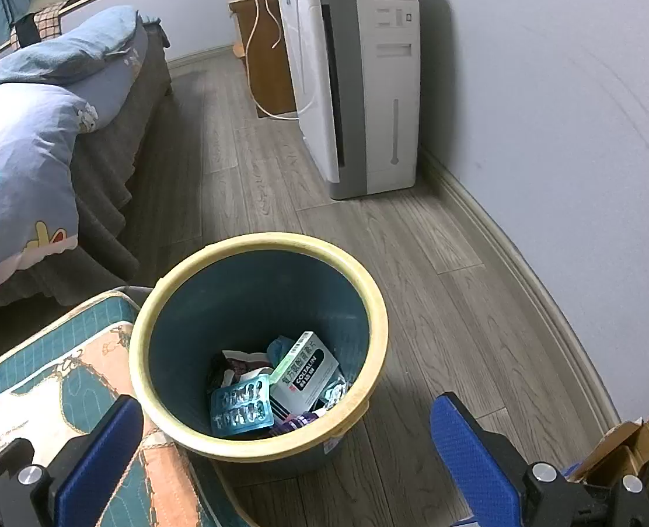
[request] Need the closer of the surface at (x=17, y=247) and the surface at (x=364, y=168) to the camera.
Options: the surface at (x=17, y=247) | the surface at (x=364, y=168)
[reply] the surface at (x=17, y=247)
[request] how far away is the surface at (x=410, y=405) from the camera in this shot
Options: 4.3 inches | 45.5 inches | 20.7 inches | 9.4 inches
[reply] 20.7 inches
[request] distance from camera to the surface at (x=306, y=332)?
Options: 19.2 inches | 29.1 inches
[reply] 19.2 inches
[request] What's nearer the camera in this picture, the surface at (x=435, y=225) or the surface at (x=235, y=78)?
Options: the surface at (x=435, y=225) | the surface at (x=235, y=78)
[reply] the surface at (x=435, y=225)
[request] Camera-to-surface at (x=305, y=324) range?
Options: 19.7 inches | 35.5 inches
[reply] 19.7 inches
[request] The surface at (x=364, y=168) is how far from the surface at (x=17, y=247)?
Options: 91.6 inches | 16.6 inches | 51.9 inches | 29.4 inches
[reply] 29.4 inches
